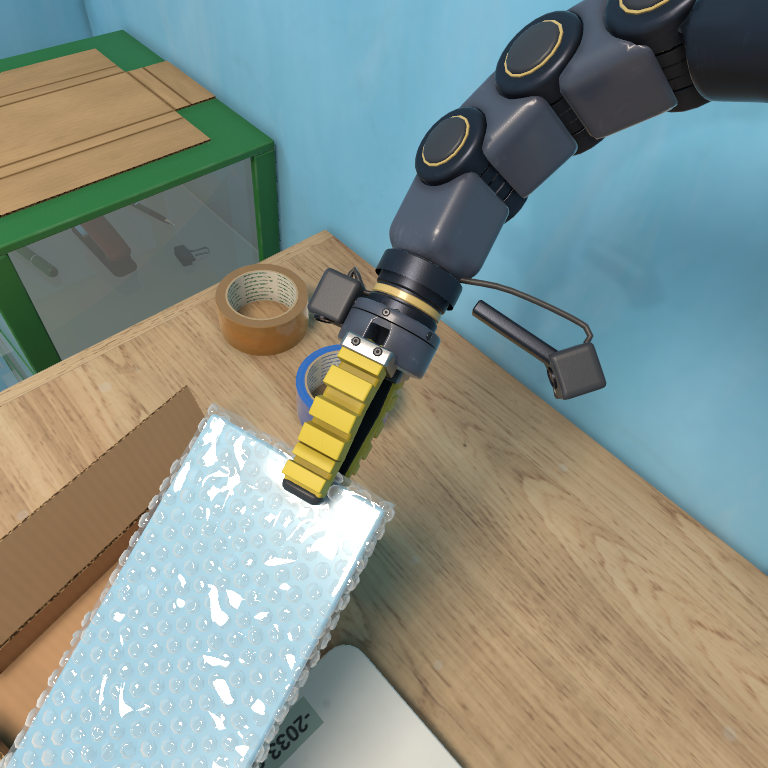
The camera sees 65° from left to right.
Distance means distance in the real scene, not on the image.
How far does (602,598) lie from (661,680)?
7.6 centimetres

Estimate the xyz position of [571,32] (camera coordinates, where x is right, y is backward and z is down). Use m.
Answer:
(0.083, -0.269, -0.156)

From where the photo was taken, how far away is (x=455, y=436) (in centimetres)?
64.0

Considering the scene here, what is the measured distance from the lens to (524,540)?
575 millimetres

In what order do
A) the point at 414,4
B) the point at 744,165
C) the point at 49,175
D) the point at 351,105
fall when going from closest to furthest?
the point at 744,165
the point at 414,4
the point at 351,105
the point at 49,175

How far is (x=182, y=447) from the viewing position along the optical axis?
1.767 ft

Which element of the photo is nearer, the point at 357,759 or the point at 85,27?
the point at 357,759

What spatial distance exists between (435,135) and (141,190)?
52.6 cm

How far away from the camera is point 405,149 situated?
2.107 ft

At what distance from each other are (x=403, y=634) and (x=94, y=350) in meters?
0.444

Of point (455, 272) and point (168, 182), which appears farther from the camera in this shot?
point (168, 182)

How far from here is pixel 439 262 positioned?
302 millimetres

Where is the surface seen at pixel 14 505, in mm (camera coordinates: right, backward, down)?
(-335, -548, 110)

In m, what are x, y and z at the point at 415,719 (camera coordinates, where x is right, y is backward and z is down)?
(0.024, -0.457, 0.254)

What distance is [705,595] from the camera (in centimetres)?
55.8

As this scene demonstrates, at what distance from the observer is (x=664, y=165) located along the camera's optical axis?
452 mm

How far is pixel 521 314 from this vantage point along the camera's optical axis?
2.107 ft

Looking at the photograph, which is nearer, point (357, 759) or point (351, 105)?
point (357, 759)

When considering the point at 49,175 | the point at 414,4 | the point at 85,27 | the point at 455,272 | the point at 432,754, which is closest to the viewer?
the point at 455,272

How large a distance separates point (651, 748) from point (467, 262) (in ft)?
1.385

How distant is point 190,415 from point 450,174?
0.342m

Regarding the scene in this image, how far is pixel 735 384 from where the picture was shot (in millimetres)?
502

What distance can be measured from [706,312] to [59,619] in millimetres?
579
